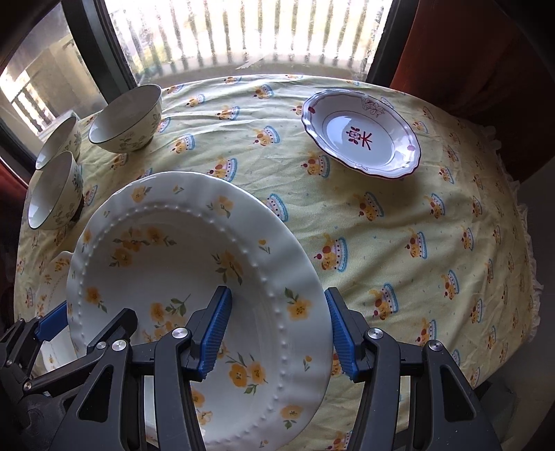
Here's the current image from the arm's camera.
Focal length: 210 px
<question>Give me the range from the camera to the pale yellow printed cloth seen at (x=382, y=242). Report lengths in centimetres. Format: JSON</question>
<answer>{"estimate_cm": 22.6}</answer>
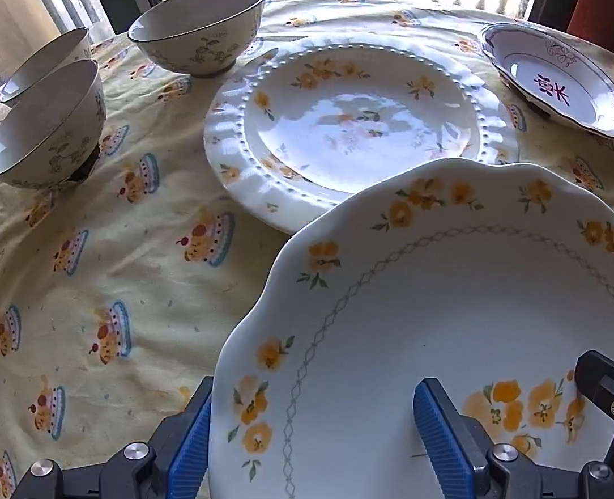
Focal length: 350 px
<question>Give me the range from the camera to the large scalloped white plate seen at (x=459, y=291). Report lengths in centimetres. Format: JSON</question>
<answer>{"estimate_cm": 13.4}</answer>
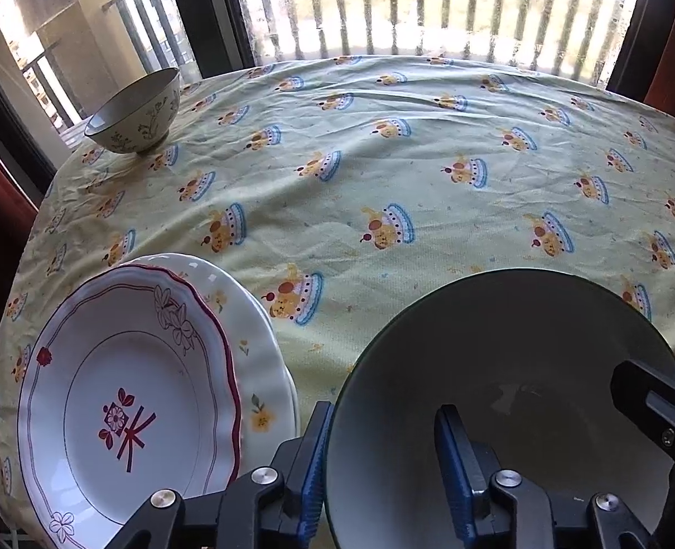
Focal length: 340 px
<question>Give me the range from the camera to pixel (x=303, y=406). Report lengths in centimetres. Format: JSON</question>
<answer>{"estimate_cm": 17.4}</answer>
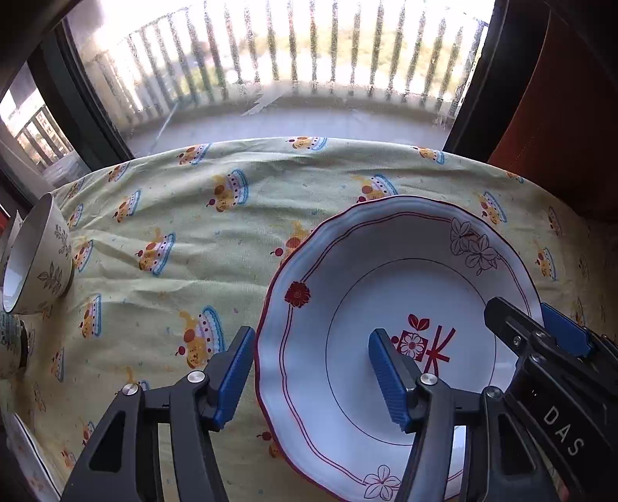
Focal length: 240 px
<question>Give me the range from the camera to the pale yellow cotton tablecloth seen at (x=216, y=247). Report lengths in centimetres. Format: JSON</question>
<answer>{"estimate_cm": 15.8}</answer>
